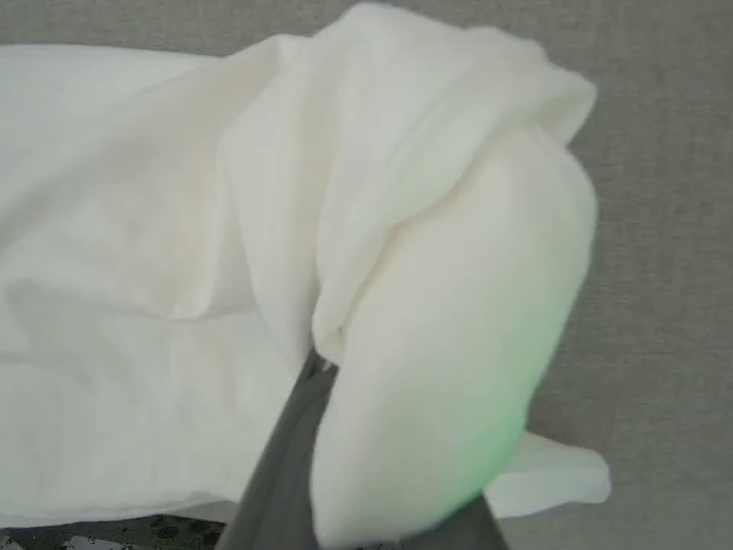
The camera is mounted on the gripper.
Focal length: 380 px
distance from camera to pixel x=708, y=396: 14.3 centimeters.
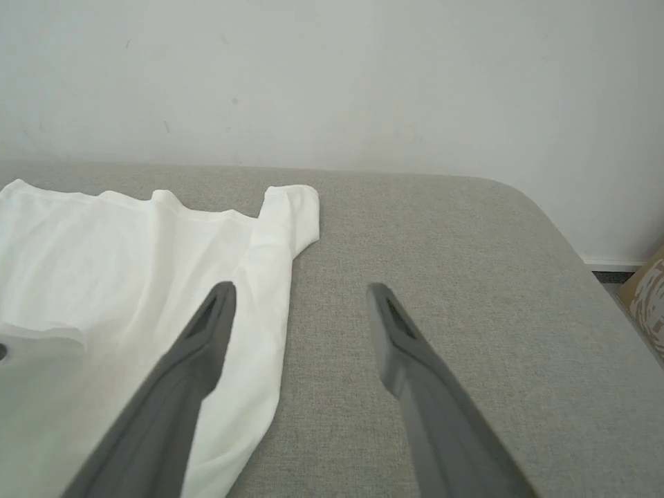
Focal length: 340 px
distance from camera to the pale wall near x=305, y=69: 51.5 centimeters.
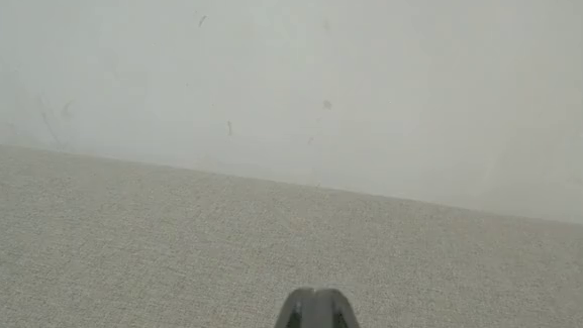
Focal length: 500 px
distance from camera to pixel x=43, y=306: 30.9 centimeters.
